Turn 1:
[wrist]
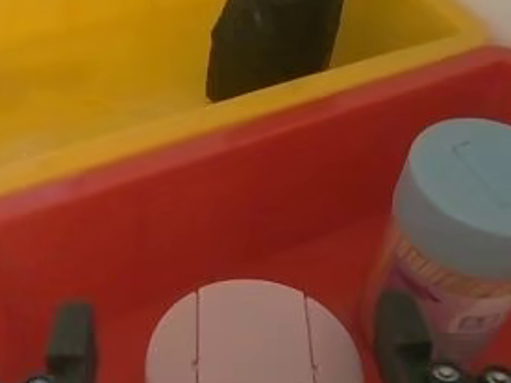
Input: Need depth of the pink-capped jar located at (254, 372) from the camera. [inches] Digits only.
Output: 6.3
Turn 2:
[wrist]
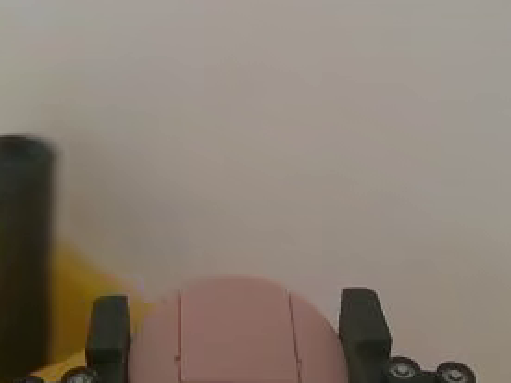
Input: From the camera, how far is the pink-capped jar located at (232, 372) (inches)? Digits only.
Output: 6.0
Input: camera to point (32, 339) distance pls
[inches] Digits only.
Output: 16.0
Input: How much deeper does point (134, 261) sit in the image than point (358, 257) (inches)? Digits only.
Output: 4.7
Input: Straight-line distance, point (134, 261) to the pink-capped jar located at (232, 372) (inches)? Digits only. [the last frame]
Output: 11.4
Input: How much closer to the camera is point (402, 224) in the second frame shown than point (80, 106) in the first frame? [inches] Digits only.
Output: 2.0
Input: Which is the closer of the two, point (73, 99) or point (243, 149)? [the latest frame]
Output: point (243, 149)
